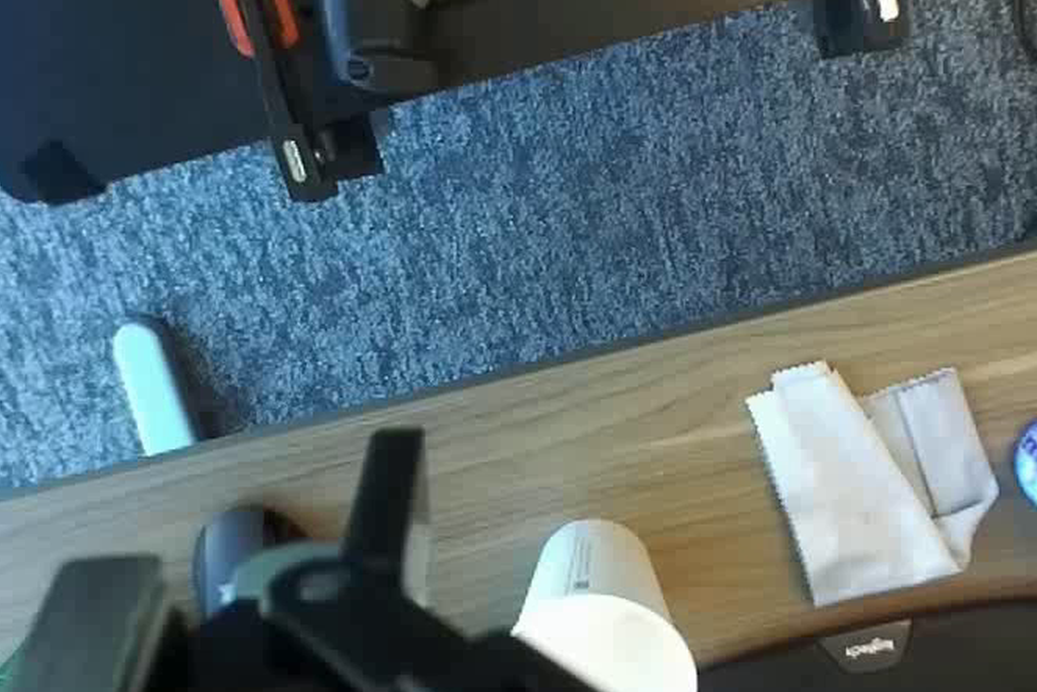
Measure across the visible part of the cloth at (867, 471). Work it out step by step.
True size ≈ 10.2 cm
Endpoints: (780, 501), (978, 435)
Size in the image = √((978 - 780)² + (501 - 435)²) = 209 px
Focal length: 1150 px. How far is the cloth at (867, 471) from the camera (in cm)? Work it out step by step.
Distance = focal length · true size / size in the image = 1150 · 10.2 / 209 = 56.1 cm
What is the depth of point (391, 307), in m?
1.319
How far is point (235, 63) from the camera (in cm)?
53.5
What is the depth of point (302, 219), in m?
1.305
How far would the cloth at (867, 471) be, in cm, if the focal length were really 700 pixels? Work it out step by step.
Distance = focal length · true size / size in the image = 700 · 10.2 / 209 = 34.2 cm
